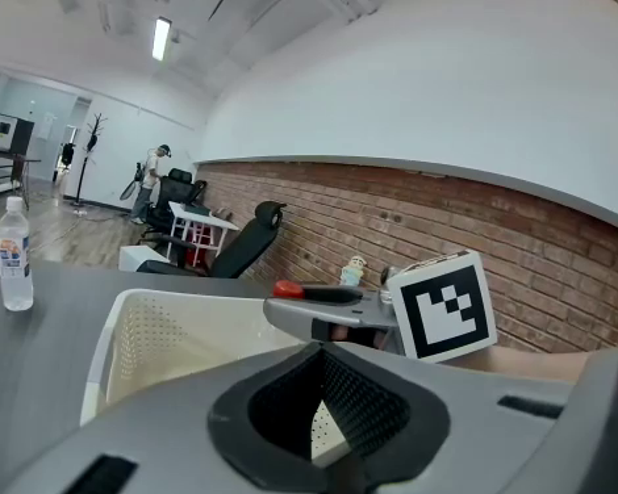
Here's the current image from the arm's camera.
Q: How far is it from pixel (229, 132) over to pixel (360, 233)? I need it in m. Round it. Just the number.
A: 2.4
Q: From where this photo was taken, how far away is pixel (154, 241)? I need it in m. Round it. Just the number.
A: 2.4
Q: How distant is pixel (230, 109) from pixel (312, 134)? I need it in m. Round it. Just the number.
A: 2.4
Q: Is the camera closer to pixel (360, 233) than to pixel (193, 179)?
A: yes
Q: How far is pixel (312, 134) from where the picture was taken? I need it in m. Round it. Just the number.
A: 1.2
